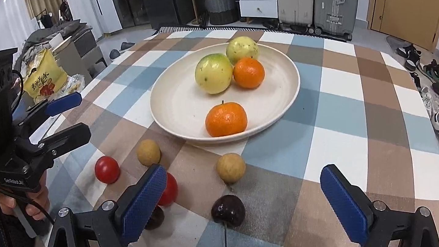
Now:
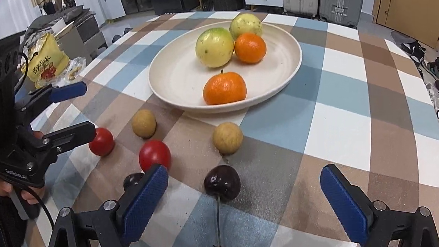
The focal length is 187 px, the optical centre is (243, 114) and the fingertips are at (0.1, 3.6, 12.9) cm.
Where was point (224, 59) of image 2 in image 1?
[224, 86]
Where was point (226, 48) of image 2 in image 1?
[225, 75]
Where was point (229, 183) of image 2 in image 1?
[235, 211]
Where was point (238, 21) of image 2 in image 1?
[234, 45]
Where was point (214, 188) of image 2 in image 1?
[221, 217]
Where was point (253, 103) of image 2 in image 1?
[254, 133]
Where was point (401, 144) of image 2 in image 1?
[397, 162]
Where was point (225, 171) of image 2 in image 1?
[230, 201]
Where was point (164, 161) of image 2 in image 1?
[171, 190]
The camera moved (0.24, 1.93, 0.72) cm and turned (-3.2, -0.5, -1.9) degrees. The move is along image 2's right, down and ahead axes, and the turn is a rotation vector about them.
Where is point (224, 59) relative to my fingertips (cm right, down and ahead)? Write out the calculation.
Match in image 1: (224, 86)
Lens distortion: small
Without the rotation = (224, 86) rotated by (3.2, 0.5, 1.9) degrees = (227, 75)
Parallax in y = 75 − 59 = 16 px
Pixels from centre = 75 − 114 = -39 px
Depth = (focal length × move down − pixels from centre × move ahead) / parallax = (187 × 1.93 − (-39) × 0.72) / 16 = (360.91 − (-28.08)) / 16 = 388.99 / 16 = 24.3 cm
Right of the camera ≈ -2.5 cm
Down from the camera ≈ -7.3 cm
Offset = (right, down, depth) − fingertips = (-2.5, -7.3, 24.3) − (0.1, 3.6, 12.9) = (-2.6, -10.9, 11.4) cm
Between the fingers? no
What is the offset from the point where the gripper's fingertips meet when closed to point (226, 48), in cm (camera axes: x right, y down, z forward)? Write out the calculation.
Match in image 1: (225, 75)
Lens distortion: too large to triangulate
Depth ≈ 22.6 cm
Right of the camera ≈ -2.2 cm
Down from the camera ≈ -8.4 cm
Offset = (right, down, depth) − fingertips = (-2.2, -8.4, 22.6) − (0.1, 3.6, 12.9) = (-2.3, -12.0, 9.7) cm
Between the fingers? no
